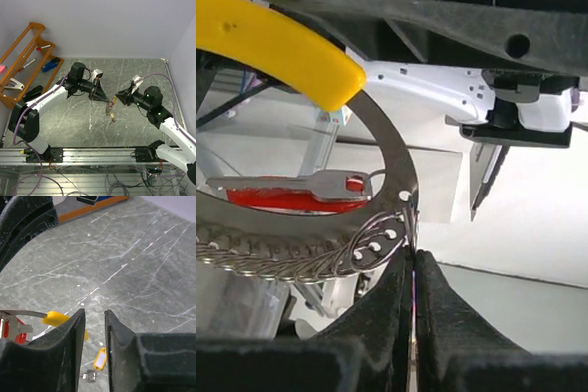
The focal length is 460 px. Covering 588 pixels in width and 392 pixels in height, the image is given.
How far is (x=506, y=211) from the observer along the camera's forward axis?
1763mm

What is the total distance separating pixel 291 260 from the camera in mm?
144

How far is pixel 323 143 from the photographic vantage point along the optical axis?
0.972 m

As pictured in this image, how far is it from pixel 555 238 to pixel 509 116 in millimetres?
1532

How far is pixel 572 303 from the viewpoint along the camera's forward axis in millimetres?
2613

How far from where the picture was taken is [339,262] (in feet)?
0.473

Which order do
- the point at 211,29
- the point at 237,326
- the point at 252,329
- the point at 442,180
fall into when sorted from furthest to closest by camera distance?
the point at 442,180 > the point at 252,329 > the point at 237,326 > the point at 211,29

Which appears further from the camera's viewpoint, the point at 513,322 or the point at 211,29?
the point at 513,322

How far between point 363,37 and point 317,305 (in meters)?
0.963

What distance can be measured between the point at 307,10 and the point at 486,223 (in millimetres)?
1834

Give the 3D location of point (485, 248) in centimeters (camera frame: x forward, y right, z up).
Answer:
(221.5, 46.0, -25.9)

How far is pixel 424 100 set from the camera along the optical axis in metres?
0.498

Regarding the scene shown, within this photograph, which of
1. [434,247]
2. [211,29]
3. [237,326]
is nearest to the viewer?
[211,29]

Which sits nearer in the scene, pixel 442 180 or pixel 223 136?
pixel 223 136

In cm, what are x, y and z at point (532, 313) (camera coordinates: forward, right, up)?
(262.7, 82.9, -69.1)

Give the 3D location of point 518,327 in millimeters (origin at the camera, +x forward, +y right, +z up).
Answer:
(2624, 738, -771)

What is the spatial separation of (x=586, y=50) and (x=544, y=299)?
2.699 meters

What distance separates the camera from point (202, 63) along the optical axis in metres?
0.464

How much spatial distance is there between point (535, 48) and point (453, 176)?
1.449 metres

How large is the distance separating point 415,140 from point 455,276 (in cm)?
147.1

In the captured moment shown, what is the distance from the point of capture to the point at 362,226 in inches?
5.66

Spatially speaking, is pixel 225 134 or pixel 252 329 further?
pixel 252 329

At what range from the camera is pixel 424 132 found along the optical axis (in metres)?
1.354
